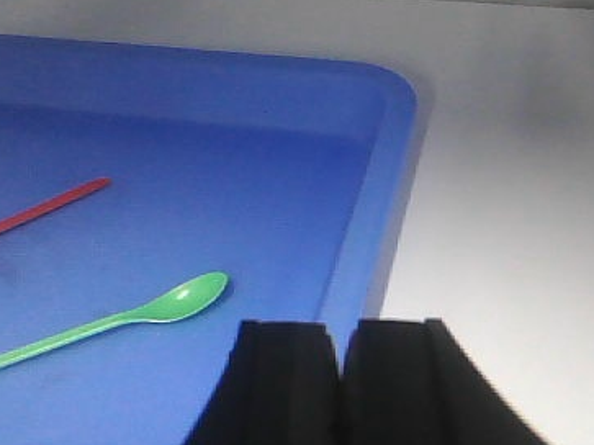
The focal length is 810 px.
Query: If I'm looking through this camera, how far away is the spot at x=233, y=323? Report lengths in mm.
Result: 317 mm
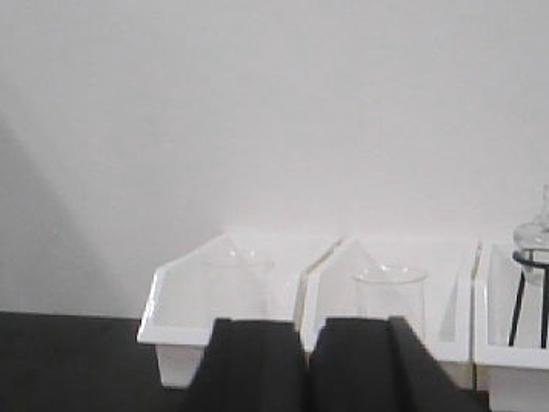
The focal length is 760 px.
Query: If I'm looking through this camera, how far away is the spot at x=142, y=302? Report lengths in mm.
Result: 1008 mm
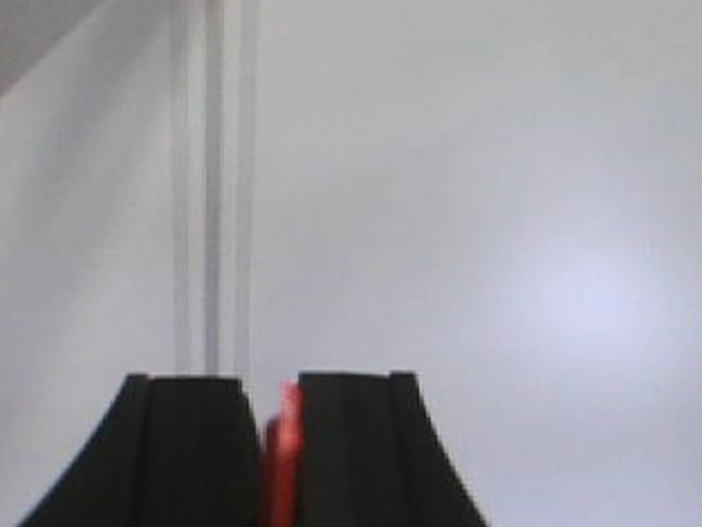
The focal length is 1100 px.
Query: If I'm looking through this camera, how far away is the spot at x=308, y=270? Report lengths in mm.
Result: 810 mm
